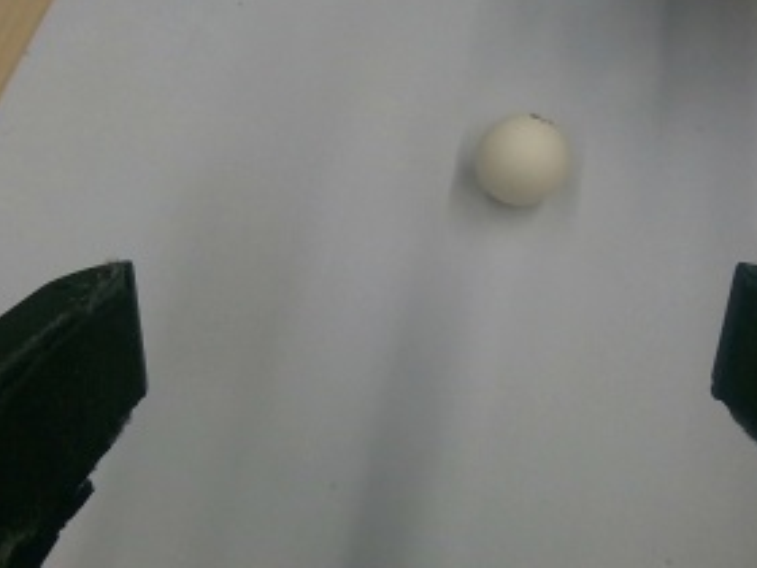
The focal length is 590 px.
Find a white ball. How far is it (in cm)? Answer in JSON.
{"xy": [520, 155], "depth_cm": 24.0}
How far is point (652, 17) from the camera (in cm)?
30.4
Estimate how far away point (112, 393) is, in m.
0.077
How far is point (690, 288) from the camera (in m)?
0.246
